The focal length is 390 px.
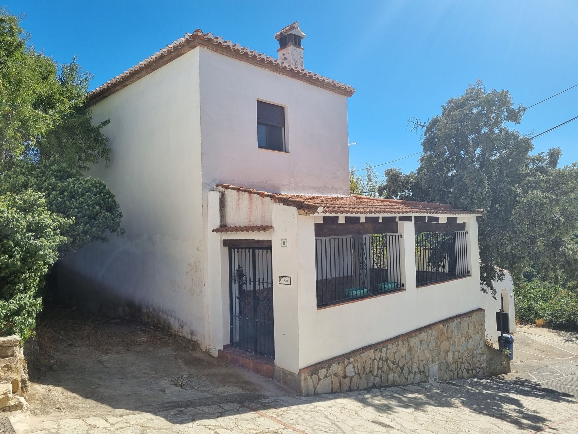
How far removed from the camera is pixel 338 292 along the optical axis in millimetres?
9039

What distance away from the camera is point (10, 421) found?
4031 mm

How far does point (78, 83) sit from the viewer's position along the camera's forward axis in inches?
423

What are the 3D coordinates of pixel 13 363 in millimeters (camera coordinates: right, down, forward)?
(-3245, 1721, 4574)

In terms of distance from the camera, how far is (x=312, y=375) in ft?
20.9

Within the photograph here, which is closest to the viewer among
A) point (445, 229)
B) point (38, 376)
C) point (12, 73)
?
point (38, 376)

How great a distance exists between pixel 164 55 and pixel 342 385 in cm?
777

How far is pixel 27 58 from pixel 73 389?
6.57 meters

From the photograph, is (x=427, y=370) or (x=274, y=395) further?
(x=427, y=370)

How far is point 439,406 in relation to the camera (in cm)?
705

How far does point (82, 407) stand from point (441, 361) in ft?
26.7

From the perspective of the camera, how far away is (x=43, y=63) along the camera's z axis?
9.28 m

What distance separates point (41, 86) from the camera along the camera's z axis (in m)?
8.48

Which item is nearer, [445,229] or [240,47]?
[240,47]

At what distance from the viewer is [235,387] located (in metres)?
6.24

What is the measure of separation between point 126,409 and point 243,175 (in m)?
5.10

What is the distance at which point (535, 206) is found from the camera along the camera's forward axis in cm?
1088

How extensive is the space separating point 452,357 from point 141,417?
8.24 metres

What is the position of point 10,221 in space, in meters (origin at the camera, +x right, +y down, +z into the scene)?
(-3.75, 0.06, 5.23)

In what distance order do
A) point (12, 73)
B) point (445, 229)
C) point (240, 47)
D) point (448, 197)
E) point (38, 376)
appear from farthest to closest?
1. point (448, 197)
2. point (445, 229)
3. point (240, 47)
4. point (12, 73)
5. point (38, 376)

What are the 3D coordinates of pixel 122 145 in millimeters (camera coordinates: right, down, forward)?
(-4454, -1916, 10344)

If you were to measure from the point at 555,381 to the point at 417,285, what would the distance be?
20.7 feet

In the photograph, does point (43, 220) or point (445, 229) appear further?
point (445, 229)
